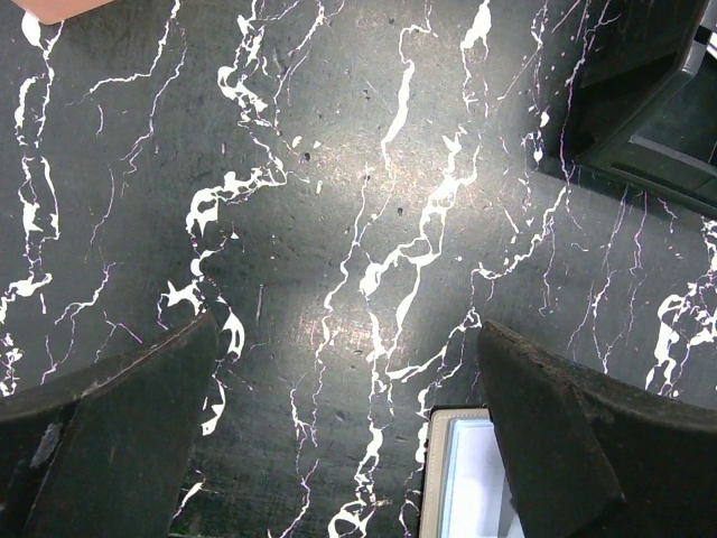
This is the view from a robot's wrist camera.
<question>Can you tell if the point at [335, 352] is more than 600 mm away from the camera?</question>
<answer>no</answer>
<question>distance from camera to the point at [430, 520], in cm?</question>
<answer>30 cm</answer>
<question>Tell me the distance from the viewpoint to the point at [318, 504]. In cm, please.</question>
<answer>29 cm</answer>
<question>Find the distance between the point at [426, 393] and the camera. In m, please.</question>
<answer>0.29 m</answer>
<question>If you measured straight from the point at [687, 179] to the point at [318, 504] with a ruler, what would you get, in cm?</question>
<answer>30 cm</answer>
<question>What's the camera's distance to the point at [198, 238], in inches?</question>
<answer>10 in</answer>
